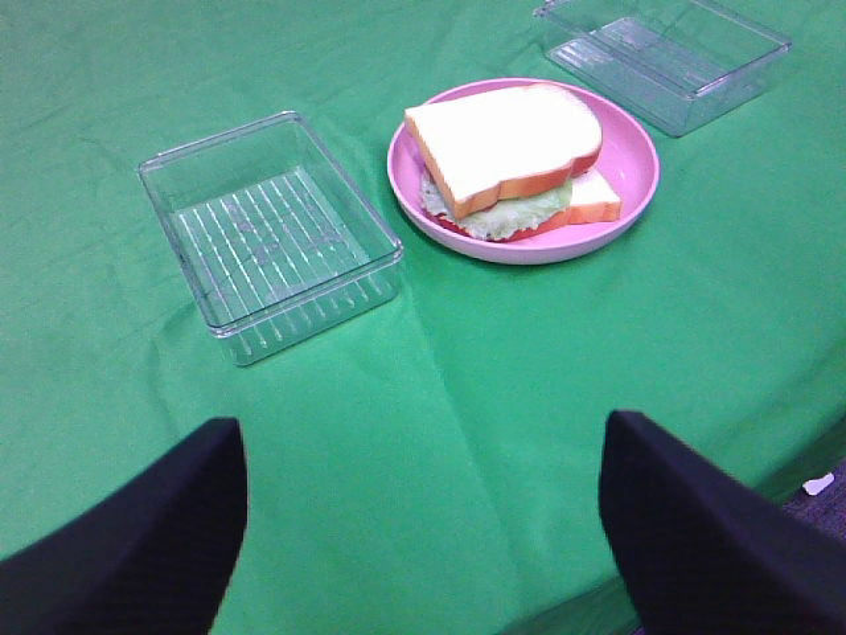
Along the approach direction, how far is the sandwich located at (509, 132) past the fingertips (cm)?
approx. 40.9 centimetres

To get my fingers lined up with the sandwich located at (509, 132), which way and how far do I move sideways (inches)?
right: 2.9 inches

